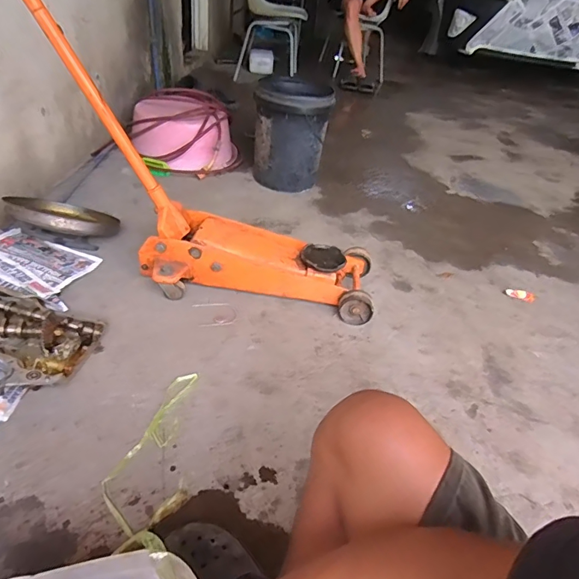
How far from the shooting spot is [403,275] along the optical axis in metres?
1.532

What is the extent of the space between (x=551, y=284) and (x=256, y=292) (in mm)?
1016

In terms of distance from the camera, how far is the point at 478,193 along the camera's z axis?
2.193m

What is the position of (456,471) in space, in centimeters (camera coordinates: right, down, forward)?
(14.9, 16.2, 39.1)

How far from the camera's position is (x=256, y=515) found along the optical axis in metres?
0.784

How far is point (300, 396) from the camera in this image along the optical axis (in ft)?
3.343

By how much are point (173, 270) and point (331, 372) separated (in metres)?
0.505

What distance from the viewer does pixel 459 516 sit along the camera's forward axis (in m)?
0.365

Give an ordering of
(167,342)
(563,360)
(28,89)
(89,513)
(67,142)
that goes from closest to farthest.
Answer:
(89,513), (167,342), (563,360), (28,89), (67,142)

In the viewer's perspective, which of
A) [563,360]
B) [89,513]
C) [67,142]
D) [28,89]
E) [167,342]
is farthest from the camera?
[67,142]

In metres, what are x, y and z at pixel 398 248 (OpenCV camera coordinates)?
(0.402, -0.150, 1.628)

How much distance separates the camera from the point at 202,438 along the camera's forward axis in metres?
0.884

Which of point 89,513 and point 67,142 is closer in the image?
point 89,513

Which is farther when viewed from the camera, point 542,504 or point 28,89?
point 28,89

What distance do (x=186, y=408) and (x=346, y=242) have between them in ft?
3.043

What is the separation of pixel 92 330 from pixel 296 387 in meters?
0.499

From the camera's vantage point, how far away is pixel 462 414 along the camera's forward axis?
3.437 ft

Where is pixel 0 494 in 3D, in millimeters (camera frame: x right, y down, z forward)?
(-510, 361, 750)

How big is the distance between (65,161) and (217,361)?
108.4 centimetres

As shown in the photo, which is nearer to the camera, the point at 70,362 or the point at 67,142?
the point at 70,362

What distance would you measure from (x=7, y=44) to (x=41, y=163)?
1.230 ft

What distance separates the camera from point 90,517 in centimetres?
74.0

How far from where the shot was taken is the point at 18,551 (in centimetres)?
68.6
